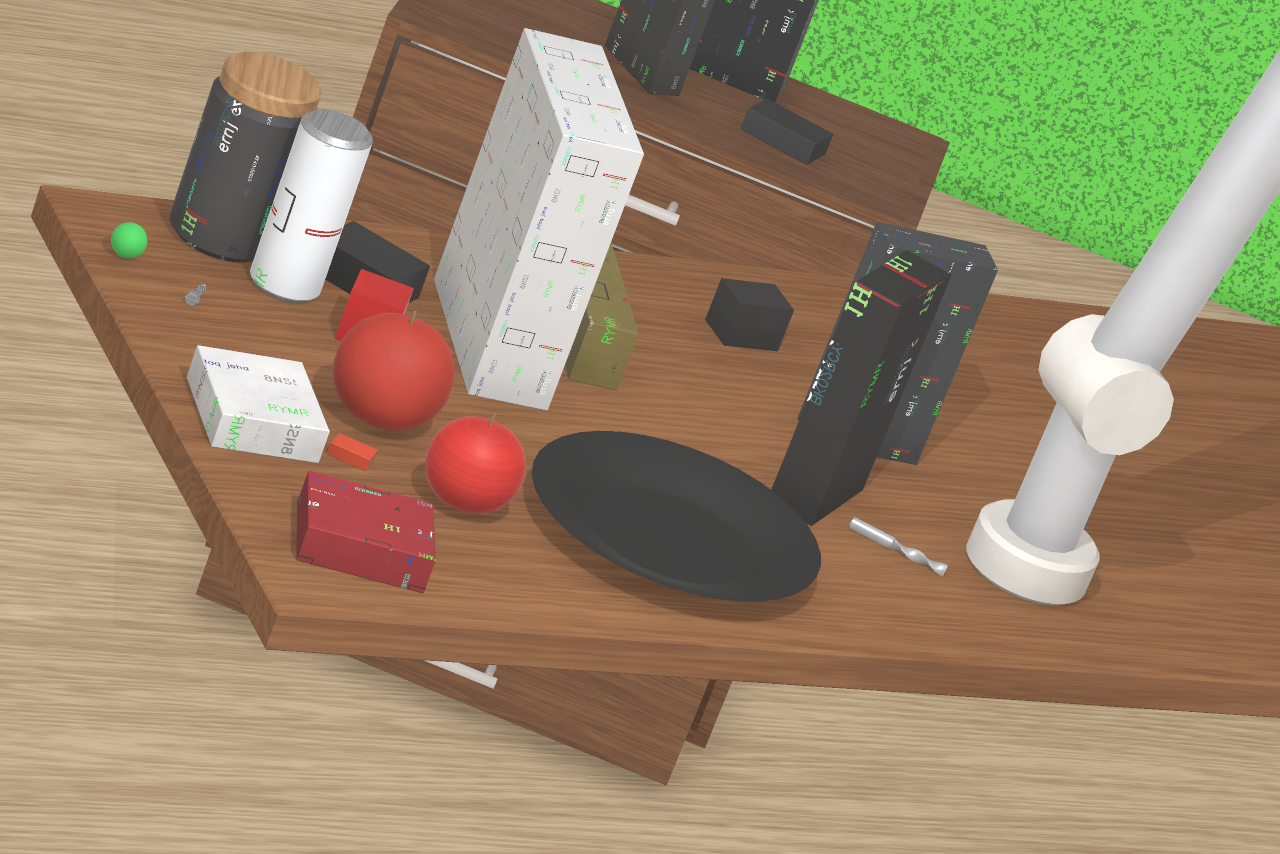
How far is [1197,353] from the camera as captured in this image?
3997mm

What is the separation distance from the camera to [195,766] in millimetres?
4664

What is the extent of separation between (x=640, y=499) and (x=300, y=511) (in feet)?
0.958

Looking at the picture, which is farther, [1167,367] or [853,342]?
[1167,367]

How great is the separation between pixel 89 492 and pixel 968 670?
5.945 ft

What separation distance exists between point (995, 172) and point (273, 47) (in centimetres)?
97.3

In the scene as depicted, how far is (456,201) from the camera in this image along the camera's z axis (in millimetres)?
4807

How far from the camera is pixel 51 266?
544.3 centimetres

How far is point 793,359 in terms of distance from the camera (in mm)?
3734

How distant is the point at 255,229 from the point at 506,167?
0.187 meters

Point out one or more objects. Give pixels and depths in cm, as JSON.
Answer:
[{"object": "block", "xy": [749, 314], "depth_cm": 370.7}]

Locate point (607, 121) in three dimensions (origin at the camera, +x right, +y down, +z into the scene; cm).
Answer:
(-2.3, -21.4, 345.6)

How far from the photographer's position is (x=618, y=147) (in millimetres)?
3425

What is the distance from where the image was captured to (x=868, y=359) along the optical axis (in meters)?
3.448

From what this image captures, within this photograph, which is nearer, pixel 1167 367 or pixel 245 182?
pixel 245 182

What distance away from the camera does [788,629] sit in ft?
11.035

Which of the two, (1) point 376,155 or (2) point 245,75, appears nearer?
(2) point 245,75

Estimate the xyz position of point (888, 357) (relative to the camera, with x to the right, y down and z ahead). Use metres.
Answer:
(0.174, -0.049, 3.462)
